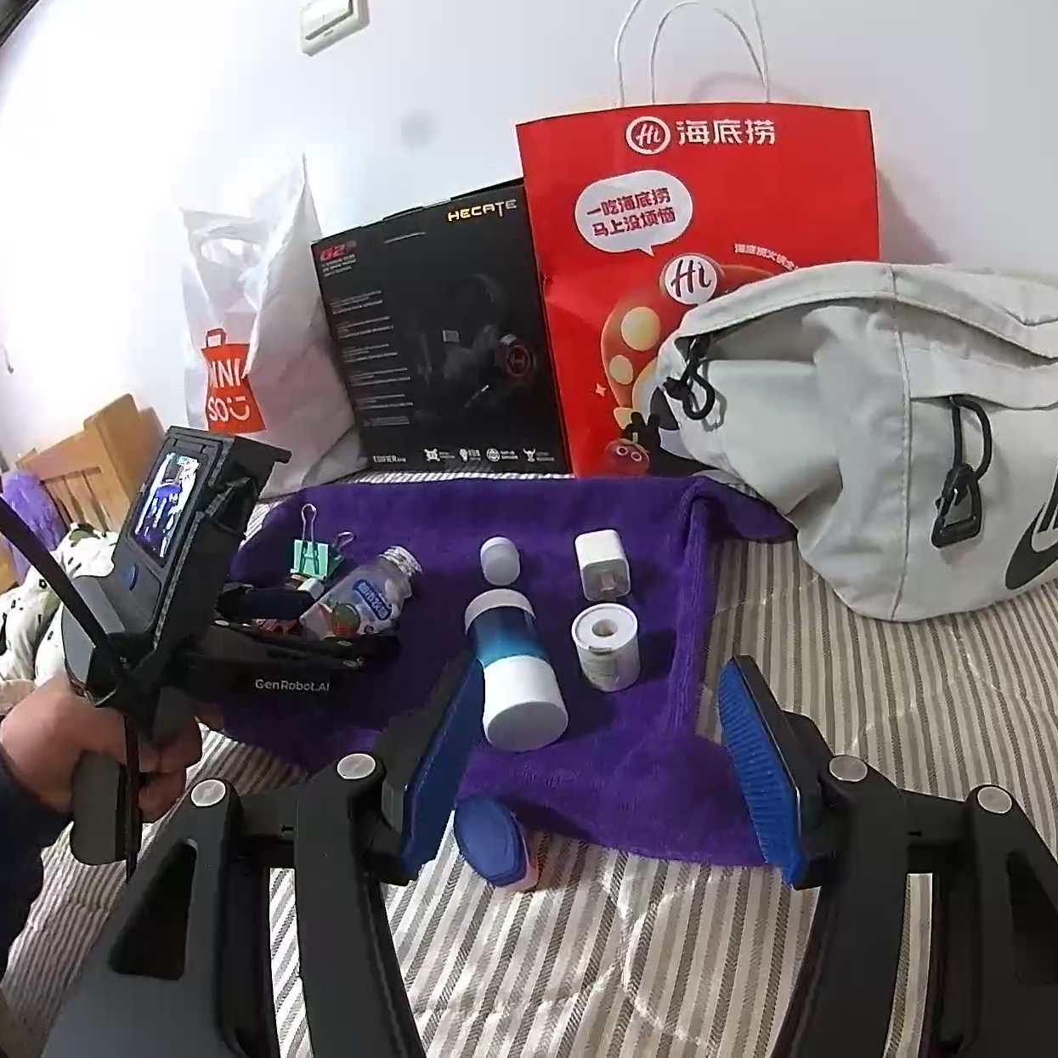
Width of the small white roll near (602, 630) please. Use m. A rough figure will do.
0.03 m
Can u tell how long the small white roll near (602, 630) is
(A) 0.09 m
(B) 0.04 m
B
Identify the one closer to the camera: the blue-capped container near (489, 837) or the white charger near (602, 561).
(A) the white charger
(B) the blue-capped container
B
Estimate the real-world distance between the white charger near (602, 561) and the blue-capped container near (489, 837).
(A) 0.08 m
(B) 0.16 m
B
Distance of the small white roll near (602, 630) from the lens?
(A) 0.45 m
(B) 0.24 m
B
